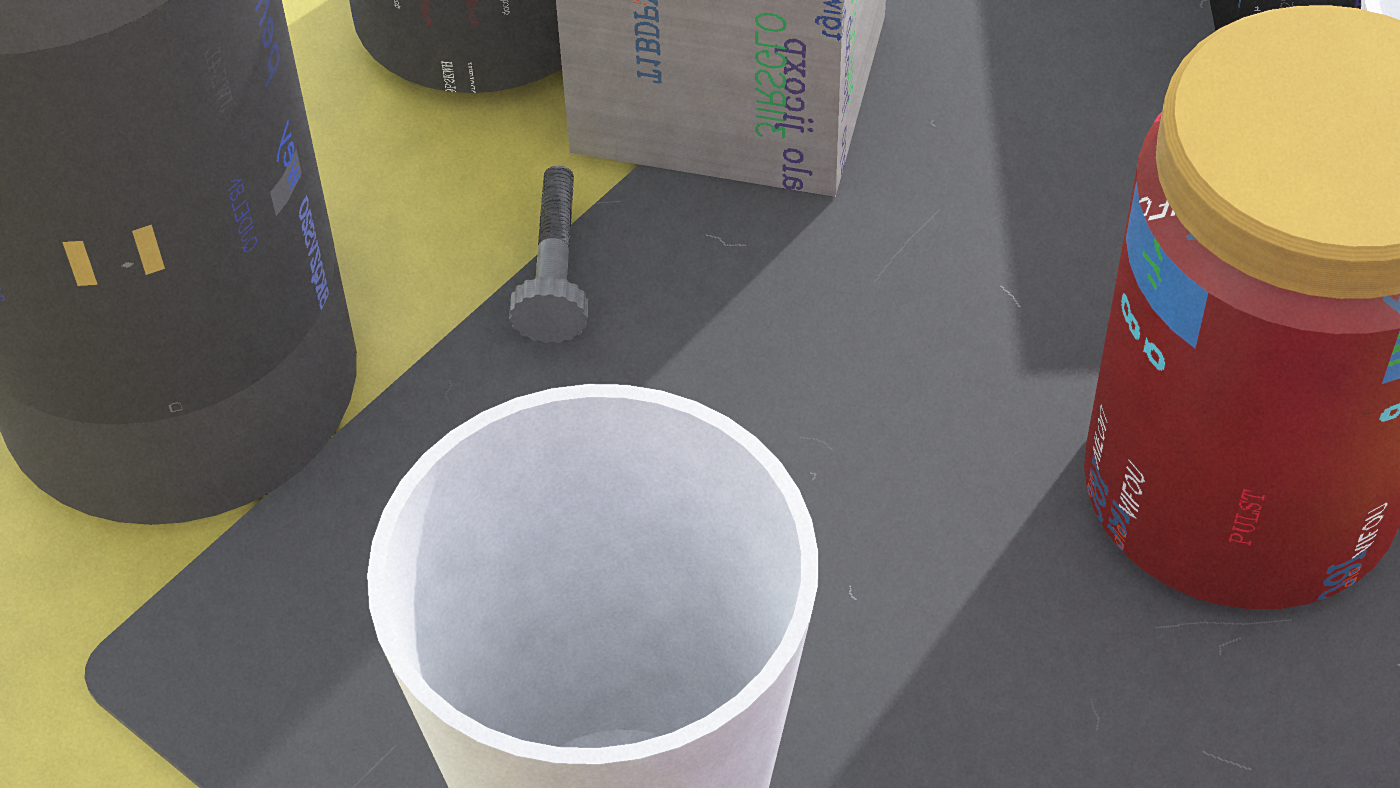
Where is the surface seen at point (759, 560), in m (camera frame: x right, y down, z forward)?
(0.011, 0.032, 0.464)

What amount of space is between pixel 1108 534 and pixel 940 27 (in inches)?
6.81

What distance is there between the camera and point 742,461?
453 mm

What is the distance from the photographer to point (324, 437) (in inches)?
23.02

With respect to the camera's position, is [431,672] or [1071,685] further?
[1071,685]

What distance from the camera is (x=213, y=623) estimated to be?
0.557m

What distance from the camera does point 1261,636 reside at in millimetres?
550

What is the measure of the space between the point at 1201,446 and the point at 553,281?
0.548 ft

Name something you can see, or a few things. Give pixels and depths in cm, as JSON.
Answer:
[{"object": "jar", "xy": [1260, 318], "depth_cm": 47.0}]

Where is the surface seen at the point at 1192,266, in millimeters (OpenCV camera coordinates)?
(96, -25, 476)

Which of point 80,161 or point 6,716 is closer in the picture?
point 80,161

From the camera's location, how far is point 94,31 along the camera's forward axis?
17.78 inches

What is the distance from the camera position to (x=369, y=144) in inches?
25.53

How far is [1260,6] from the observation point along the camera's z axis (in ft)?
2.015

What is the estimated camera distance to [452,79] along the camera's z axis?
2.124ft

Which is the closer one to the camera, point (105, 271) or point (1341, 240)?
point (1341, 240)

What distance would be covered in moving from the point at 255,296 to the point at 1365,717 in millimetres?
260

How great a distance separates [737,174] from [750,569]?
0.609 feet
